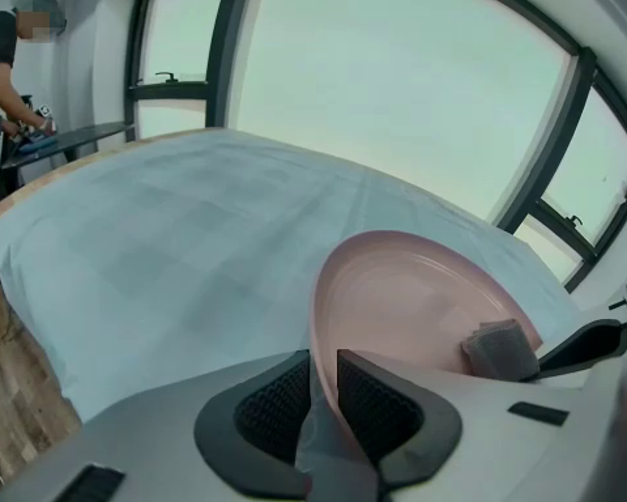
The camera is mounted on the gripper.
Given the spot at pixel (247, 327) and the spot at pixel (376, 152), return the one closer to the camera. The spot at pixel (247, 327).
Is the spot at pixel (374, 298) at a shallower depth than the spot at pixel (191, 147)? Yes.
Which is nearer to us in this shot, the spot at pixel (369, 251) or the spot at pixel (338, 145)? The spot at pixel (369, 251).
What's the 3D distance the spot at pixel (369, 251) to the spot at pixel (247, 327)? Approx. 0.129 m.
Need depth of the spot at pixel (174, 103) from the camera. Approx. 1.024 m.
